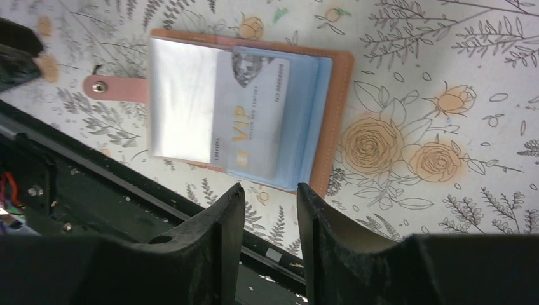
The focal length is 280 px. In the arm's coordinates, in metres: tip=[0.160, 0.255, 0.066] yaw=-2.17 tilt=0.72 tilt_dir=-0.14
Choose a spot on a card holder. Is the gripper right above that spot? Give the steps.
Card holder: pixel (313, 168)
Going straight down, the gripper lands at: (297, 165)
Offset right in the image ≈ 0.011 m
Offset up in the image ≈ -0.002 m
Image right, in the arm's axes = (cos(yaw), sin(yaw)) = (cos(-2.17), sin(-2.17)) = (-0.564, -0.826)
Image up, in the arm's axes = (-sin(yaw), cos(yaw)) = (0.826, -0.564)
Move = offset right × image right + offset up × image up = 0.011 × (-0.564, -0.826) + (-0.002) × (0.826, -0.564) = (-0.008, -0.008) m
New position = tip + move = (0.160, 0.255) + (-0.008, -0.008) = (0.152, 0.247) m
Distance to move = √((-0.008)² + (-0.008)²) = 0.011 m
Lined up (within 0.02 m)? 0.011 < 0.02, so yes
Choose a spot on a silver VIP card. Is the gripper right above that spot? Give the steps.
Silver VIP card: pixel (252, 82)
Going straight down, the gripper lands at: (297, 165)
Offset right in the image ≈ -0.034 m
Offset up in the image ≈ 0.058 m
Image right, in the arm's axes = (cos(yaw), sin(yaw)) = (cos(-2.17), sin(-2.17)) = (-0.564, -0.826)
Image up, in the arm's axes = (-sin(yaw), cos(yaw)) = (0.826, -0.564)
Move = offset right × image right + offset up × image up = -0.034 × (-0.564, -0.826) + 0.058 × (0.826, -0.564) = (0.067, -0.005) m
New position = tip + move = (0.160, 0.255) + (0.067, -0.005) = (0.227, 0.250) m
Distance to move = √(0.067² + (-0.005)²) = 0.067 m
Lined up (within 0.02 m)? 0.067 ≥ 0.02, so no
